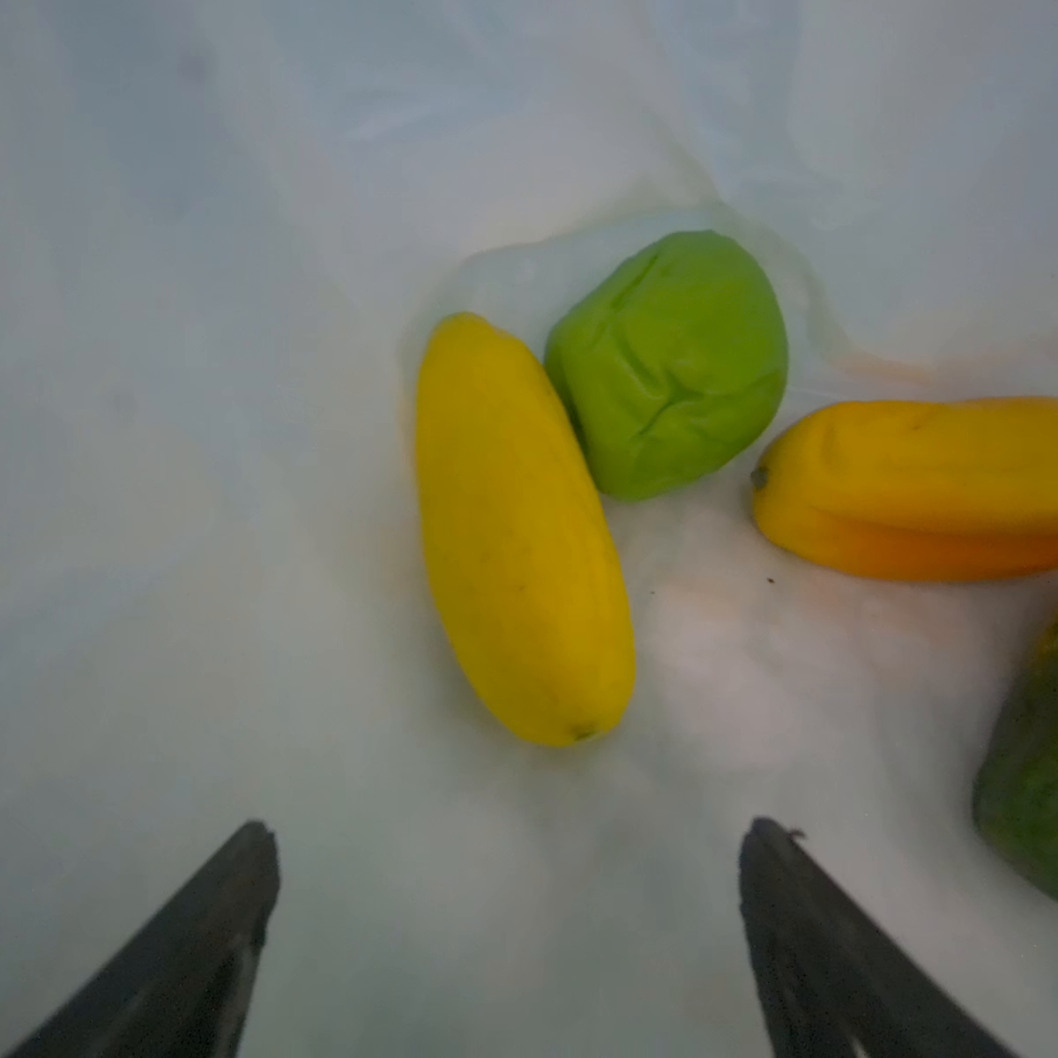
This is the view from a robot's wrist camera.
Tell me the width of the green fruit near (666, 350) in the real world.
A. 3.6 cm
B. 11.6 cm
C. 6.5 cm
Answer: C
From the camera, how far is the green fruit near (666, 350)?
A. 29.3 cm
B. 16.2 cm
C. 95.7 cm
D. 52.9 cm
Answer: B
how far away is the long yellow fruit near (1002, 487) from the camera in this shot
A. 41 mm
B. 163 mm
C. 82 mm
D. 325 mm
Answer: B
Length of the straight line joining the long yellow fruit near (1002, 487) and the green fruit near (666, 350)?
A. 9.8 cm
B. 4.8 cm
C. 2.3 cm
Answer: A
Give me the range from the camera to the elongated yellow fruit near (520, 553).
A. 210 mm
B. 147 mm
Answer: B
